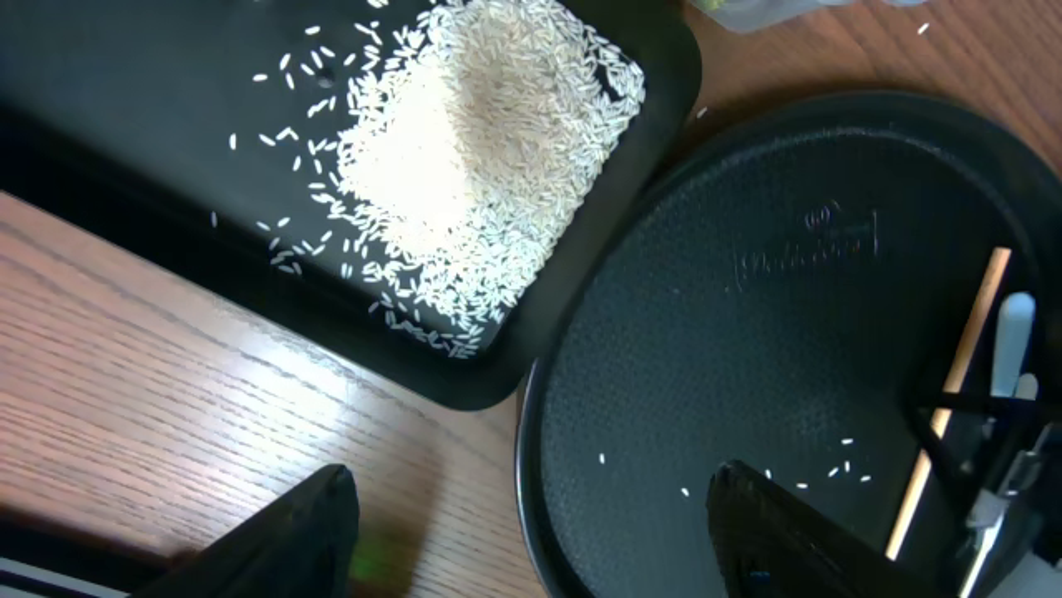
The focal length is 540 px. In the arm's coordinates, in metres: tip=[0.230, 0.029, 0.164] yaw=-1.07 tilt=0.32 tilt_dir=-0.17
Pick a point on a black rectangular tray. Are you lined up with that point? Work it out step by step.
Black rectangular tray: at (130, 93)
Spot straight below the gripper: (460, 297)
Error right in the image ~ -0.133 m
Error up in the image ~ 0.089 m
Image right, in the arm's axes = (cos(yaw), sin(yaw)) = (cos(-1.07), sin(-1.07)) = (0.480, -0.877)
Image up, in the arm's axes = (-sin(yaw), cos(yaw)) = (0.877, 0.480)
Move = error right * image right + error up * image up = -0.133 * (0.480, -0.877) + 0.089 * (0.877, 0.480) = (0.014, 0.159) m
New position = tip + move = (0.230, 0.029) + (0.014, 0.159) = (0.244, 0.188) m
Distance to move = sqrt(0.014**2 + 0.159**2) = 0.160 m
Lined up (within 0.02 m)? 0.160 >= 0.02, so no
